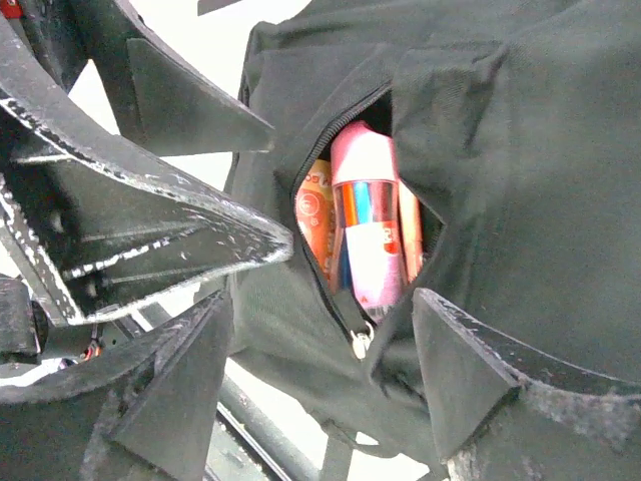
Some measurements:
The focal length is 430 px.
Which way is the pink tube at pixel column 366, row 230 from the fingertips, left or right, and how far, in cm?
right by 2.6 cm
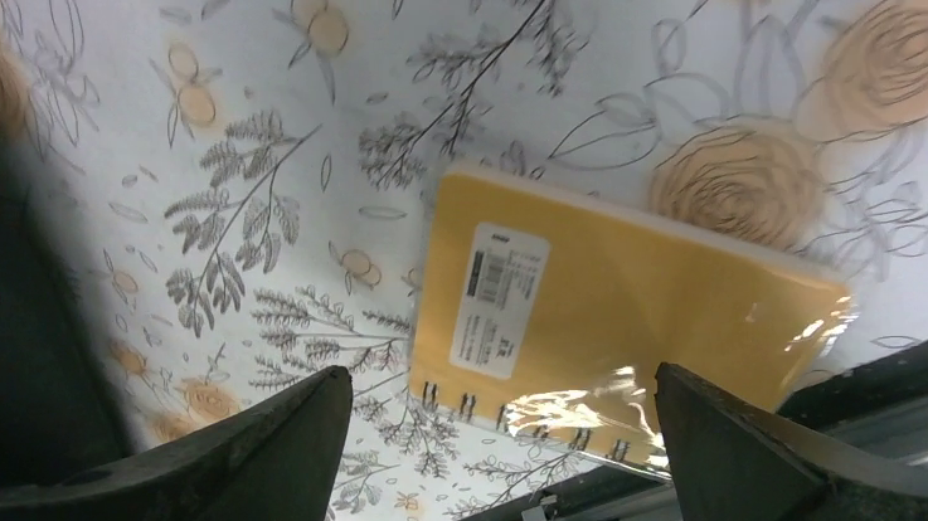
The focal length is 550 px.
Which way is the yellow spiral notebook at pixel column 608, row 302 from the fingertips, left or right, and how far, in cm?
right by 2.9 cm
